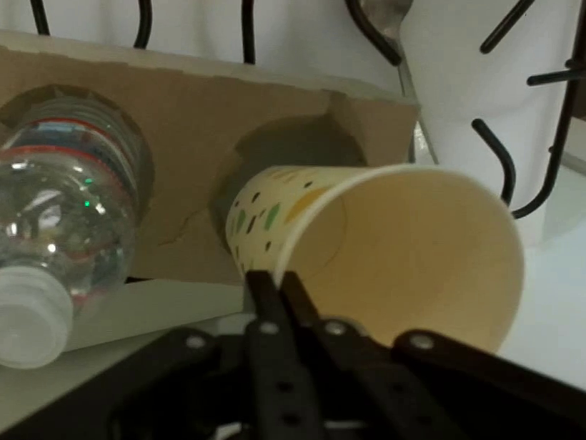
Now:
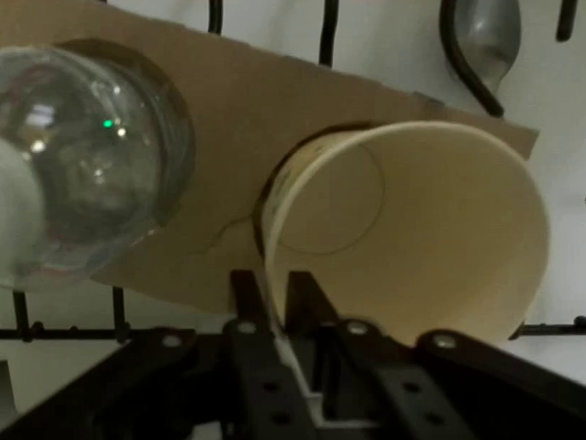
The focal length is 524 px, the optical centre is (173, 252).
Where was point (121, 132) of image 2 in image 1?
[101, 209]
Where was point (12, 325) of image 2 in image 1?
hidden
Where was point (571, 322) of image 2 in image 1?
hidden
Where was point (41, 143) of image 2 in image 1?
[53, 245]
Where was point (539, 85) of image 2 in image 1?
[433, 29]
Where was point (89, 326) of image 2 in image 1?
hidden
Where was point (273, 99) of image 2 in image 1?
[208, 113]
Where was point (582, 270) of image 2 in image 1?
[472, 177]
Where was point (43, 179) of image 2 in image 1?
[66, 280]
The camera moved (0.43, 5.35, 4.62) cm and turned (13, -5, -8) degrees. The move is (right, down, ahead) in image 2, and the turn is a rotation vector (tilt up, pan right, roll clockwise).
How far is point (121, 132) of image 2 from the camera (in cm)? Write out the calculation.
Match in image 1: (101, 209)
Lens distortion: small
Corrected for the turn = (101, 209) rotated by (-13, 5, 8) degrees = (145, 322)
Parallax in y = 322 − 132 = 190 px
Pixels from centre = 322 − 252 = 70 px
Depth = (focal length × move down − pixels from centre × move ahead) ÷ parallax = (524 × 5.35 − 70 × 4.62) ÷ 190 = (2803.4 − 323.4) ÷ 190 = 2480 ÷ 190 = 13.1 cm
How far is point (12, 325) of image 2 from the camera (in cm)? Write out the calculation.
Match in image 1: hidden, so can't triangulate
Depth by eye ≈ 36.2 cm
